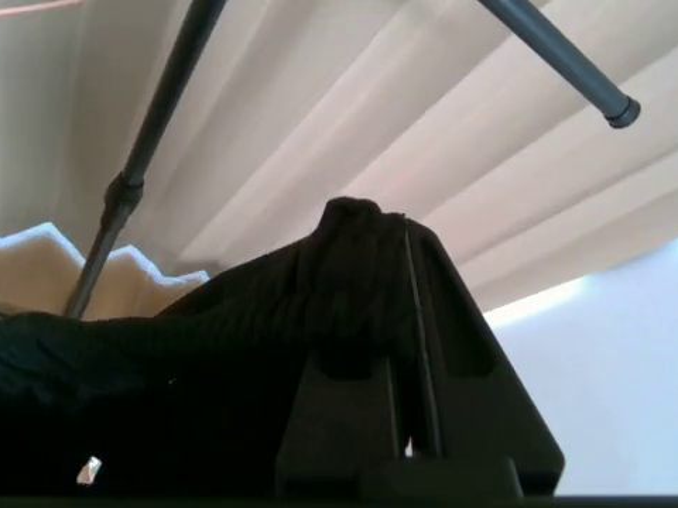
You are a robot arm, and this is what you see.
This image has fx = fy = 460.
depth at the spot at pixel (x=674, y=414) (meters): 0.79
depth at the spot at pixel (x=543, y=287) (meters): 1.04
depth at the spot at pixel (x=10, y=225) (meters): 1.09
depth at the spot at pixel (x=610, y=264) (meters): 0.96
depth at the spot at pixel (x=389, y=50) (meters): 0.60
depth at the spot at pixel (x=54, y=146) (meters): 0.87
